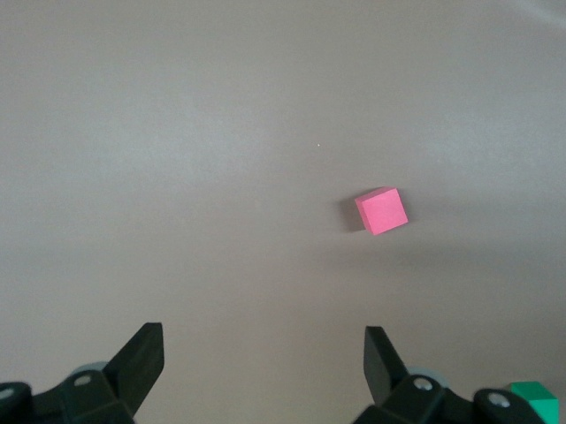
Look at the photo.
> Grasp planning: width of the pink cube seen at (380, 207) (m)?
about 0.065m
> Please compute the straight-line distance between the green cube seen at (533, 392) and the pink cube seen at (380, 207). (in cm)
about 45.1cm
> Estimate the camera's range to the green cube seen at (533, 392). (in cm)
about 61.4cm
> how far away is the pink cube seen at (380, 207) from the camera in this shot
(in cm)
about 54.5cm
